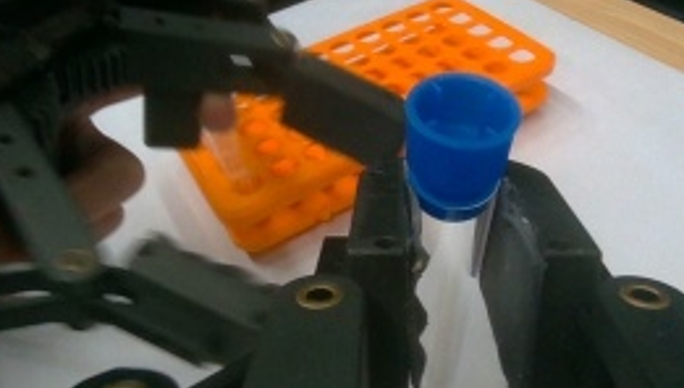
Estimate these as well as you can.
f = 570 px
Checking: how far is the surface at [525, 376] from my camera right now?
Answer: It's 3.1 inches away.
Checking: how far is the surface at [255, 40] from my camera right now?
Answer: It's 6.5 inches away.
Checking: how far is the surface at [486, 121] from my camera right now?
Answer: It's 2.9 inches away.
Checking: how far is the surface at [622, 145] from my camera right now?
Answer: It's 14.4 inches away.
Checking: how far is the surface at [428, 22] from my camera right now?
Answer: It's 16.5 inches away.
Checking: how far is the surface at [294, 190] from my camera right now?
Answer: It's 12.5 inches away.
